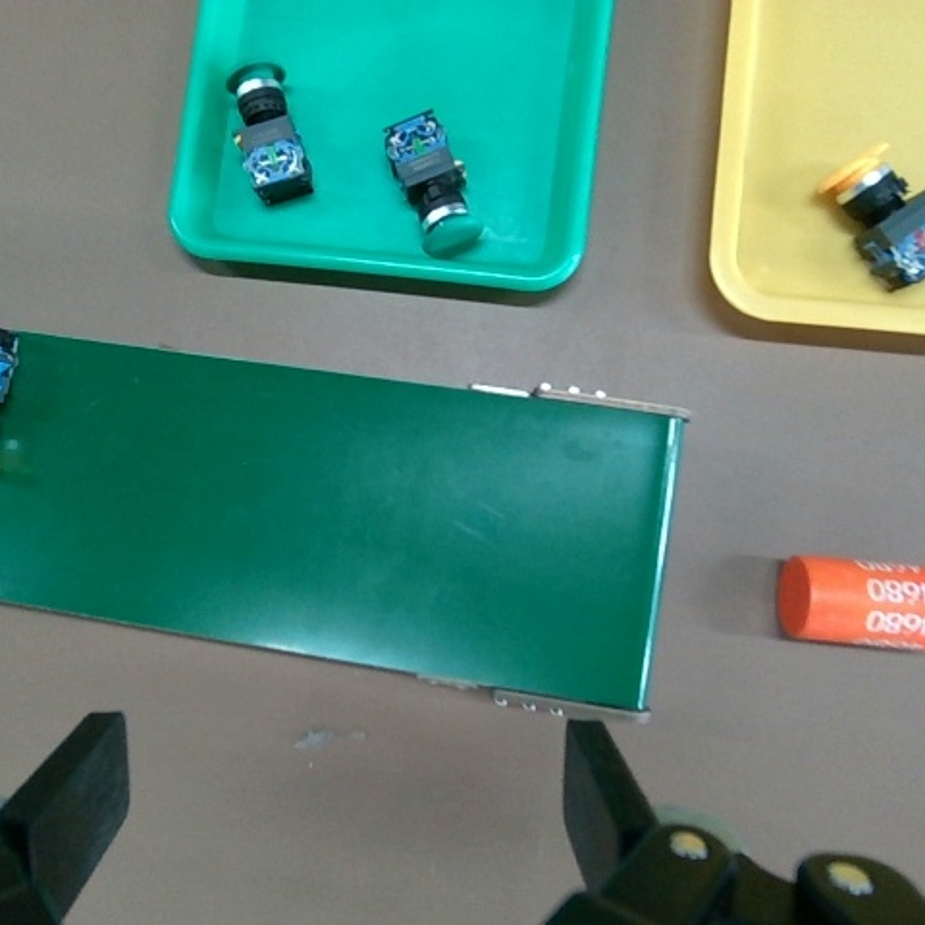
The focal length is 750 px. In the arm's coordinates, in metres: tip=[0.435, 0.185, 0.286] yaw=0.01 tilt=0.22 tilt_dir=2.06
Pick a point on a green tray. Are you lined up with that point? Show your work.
Green tray: at (509, 72)
Where the gripper would land: (422, 616)
Error right in the picture ≈ 0.055 m
Error up in the picture ≈ 0.330 m
Picture right, in the arm's axes = (cos(yaw), sin(yaw)) = (cos(0.01), sin(0.01)) = (1.000, 0.010)
Picture up, in the arm's axes = (-sin(yaw), cos(yaw)) = (-0.010, 1.000)
Move = error right · picture right + error up · picture up = 0.055 · (1.000, 0.010) + 0.330 · (-0.010, 1.000) = (0.052, 0.331) m
Target = tip + move = (0.435, 0.185) + (0.052, 0.331) = (0.487, 0.516) m
Length of the move = √(0.052² + 0.331²) = 0.335 m
Lined up (within 0.02 m)? 0.335 ≥ 0.02, so no
